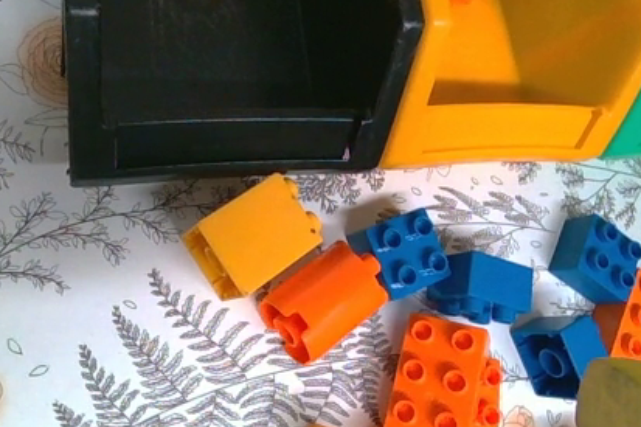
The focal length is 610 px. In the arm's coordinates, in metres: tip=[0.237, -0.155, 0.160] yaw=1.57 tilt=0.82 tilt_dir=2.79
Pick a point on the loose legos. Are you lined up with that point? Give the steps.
Loose legos: pixel (440, 393)
Going straight down, the gripper lands at: (141, 372)
Gap right in the image ≈ 0.112 m
Gap up in the image ≈ -0.010 m
Image right, in the arm's axes = (cos(yaw), sin(yaw)) = (cos(1.57), sin(1.57)) = (0.001, 1.000)
Image up, in the arm's axes = (-sin(yaw), cos(yaw)) = (-1.000, 0.001)
Move = gap right × image right + gap up × image up = 0.112 × (0.001, 1.000) + (-0.010) × (-1.000, 0.001) = (0.010, 0.112) m
Goal = tip + move = (0.237, -0.155) + (0.010, 0.112) = (0.247, -0.043) m
Distance to move = √(0.010² + 0.112²) = 0.112 m
Lined up (within 0.02 m)? 0.112 ≥ 0.02, so no
